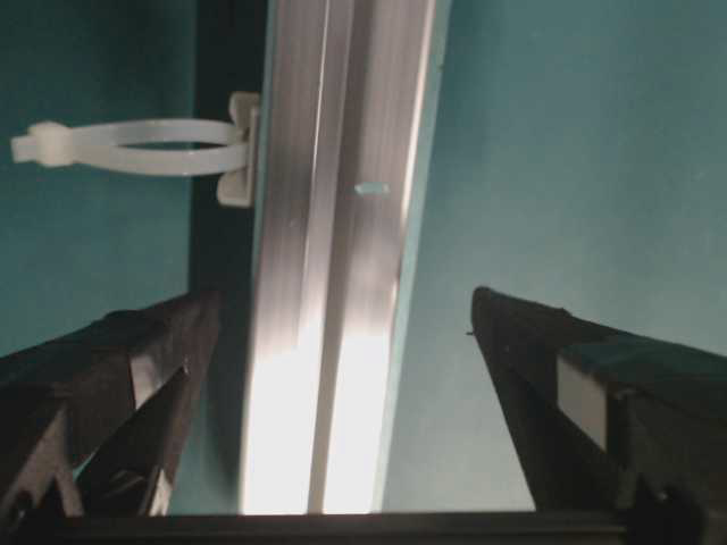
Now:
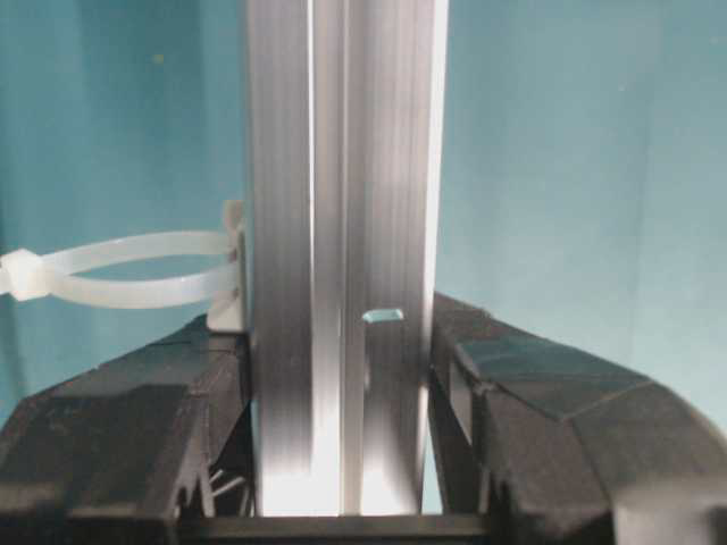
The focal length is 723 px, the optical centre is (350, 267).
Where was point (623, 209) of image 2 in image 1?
out of view
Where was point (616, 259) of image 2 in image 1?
out of view
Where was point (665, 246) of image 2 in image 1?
out of view
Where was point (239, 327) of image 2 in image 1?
moved
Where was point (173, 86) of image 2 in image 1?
out of view
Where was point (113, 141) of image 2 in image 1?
out of view
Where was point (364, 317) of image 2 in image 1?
moved
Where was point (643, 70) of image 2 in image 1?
out of view
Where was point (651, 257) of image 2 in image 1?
out of view
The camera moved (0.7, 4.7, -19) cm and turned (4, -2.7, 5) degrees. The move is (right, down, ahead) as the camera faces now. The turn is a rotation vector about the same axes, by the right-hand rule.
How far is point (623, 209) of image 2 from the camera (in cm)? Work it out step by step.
Match in image 1: out of view, so can't triangulate
Depth by eye ≈ 38.1 cm
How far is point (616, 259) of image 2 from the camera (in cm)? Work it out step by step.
Match in image 1: out of view, so can't triangulate
Depth by eye ≈ 38.8 cm
